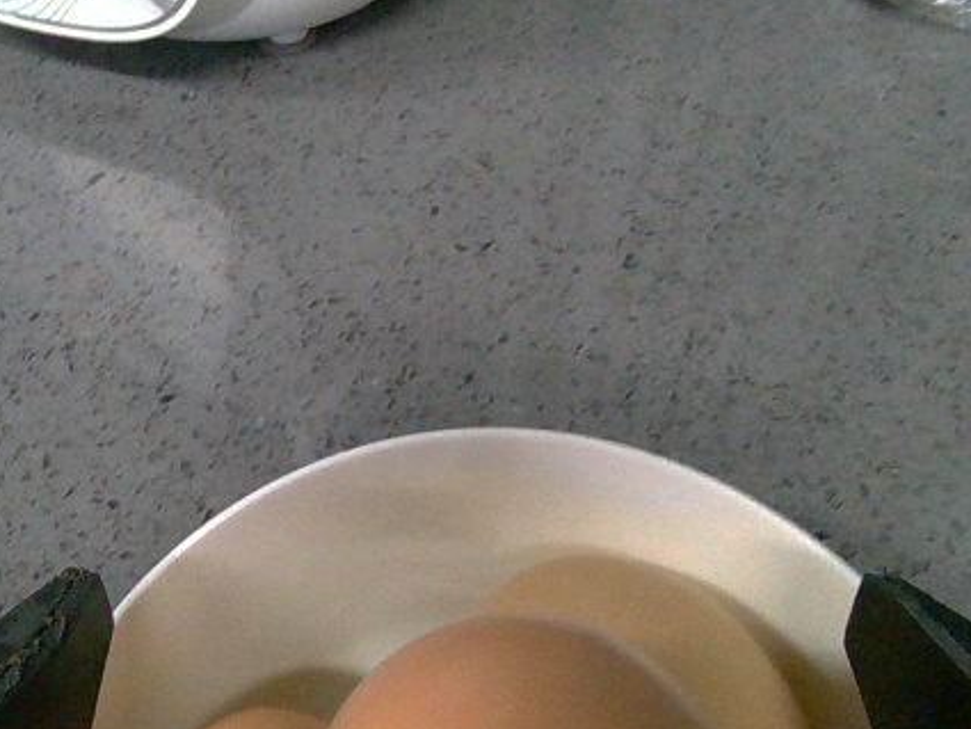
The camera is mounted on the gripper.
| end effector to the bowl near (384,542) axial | 32 millimetres |
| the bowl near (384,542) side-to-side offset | left 9 millimetres |
